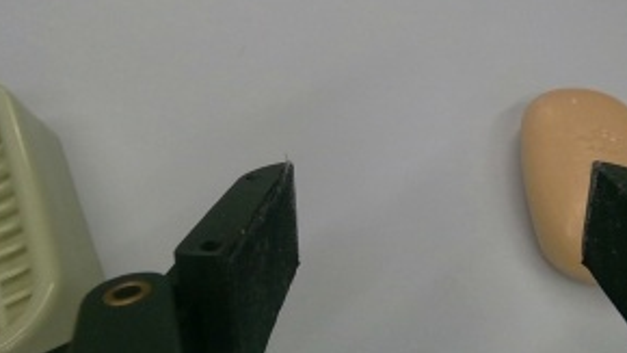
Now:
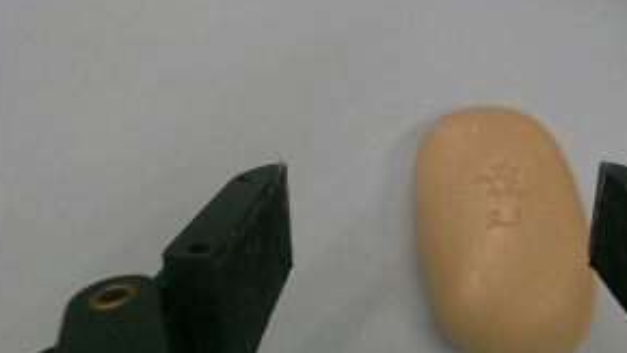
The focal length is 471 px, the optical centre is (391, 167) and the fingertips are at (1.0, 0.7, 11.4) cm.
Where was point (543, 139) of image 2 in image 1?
out of view
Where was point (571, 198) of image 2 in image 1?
out of view
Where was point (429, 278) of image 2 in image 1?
[535, 221]
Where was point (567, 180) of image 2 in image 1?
out of view
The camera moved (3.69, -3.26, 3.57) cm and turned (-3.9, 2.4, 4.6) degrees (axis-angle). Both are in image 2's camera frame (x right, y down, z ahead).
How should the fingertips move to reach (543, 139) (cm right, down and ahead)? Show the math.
Match in image 1: out of view, so can't triangulate
Estimated depth: about 17.0 cm
Right of the camera = (x - centre x) * depth / focal length = (543 - 391) * 17.0 / 471 = 5.5 cm
Down from the camera = (y - centre y) * depth / focal length = (139 - 167) * 17.0 / 471 = -1.0 cm
From the fingertips = (right, down, depth) - fingertips = (5.5, -1.0, 17.0) - (1.0, 0.7, 11.4) = (4.5, -1.7, 5.6) cm
If I closed now, would that point be between the fingertips? no
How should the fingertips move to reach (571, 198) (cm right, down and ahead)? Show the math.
Match in image 1: out of view, so can't triangulate
Estimated depth: about 15.9 cm
Right of the camera = (x - centre x) * depth / focal length = (571 - 391) * 15.9 / 471 = 6.1 cm
Down from the camera = (y - centre y) * depth / focal length = (198 - 167) * 15.9 / 471 = 1.0 cm
From the fingertips = (right, down, depth) - fingertips = (6.1, 1.0, 15.9) - (1.0, 0.7, 11.4) = (5.1, 0.3, 4.5) cm
If I closed now, would that point be between the fingertips? no
